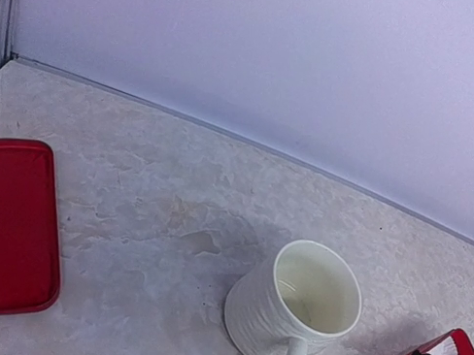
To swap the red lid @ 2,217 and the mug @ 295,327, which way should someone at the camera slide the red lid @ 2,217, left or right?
right
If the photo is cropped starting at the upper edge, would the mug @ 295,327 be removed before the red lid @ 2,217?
no
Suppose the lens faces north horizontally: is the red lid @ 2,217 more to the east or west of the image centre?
west
